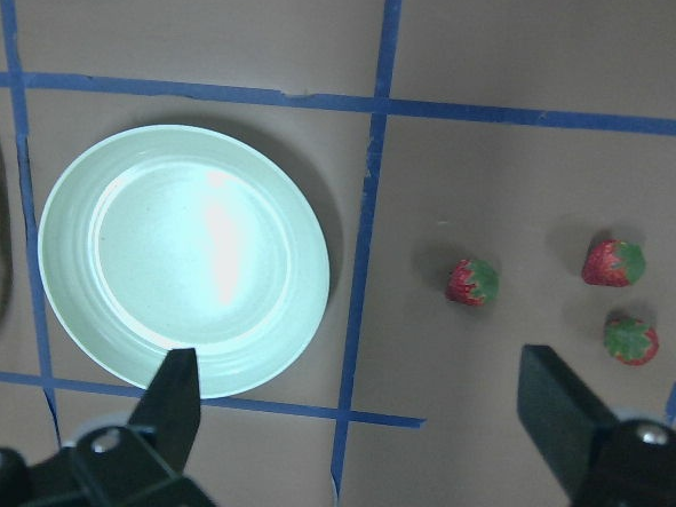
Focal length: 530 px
**Can you tell how far the plate at (179, 240) is from the camera? Answer in a sentence.**
The depth is 36.9cm.

**From the wrist camera view, how far is the strawberry at (615, 263) from the fingertips? Tell me briefly.**
Close to 24.2cm.

**Is the plate at (179, 240) on the left or right of the gripper as seen in the photo? Tell me briefly.**
Hmm, left.

